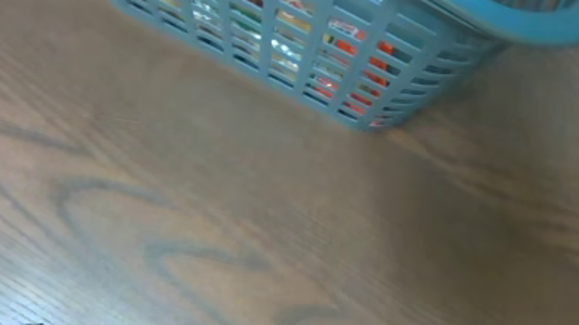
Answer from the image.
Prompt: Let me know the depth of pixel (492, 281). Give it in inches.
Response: 18.6 in

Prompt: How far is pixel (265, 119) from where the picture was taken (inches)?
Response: 19.4 in

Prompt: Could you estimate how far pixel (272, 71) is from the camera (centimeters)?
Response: 45.2 cm

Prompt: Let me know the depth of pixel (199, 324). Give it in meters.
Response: 0.428 m

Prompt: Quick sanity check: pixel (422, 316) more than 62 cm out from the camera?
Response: no

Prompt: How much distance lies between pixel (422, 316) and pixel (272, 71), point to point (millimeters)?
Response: 274 mm

